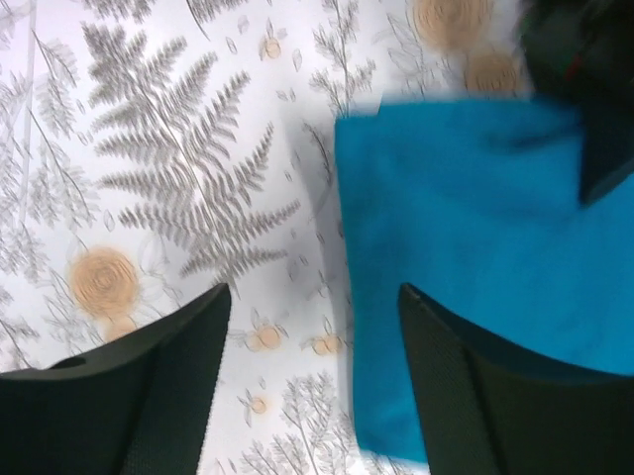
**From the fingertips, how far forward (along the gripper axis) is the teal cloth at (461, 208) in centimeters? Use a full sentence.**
The gripper's remaining advance to be level with the teal cloth at (461, 208) is 5.2 cm.

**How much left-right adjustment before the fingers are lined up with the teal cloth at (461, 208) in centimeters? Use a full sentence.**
The left/right gap between the gripper fingers and the teal cloth at (461, 208) measures 7.0 cm to the right.

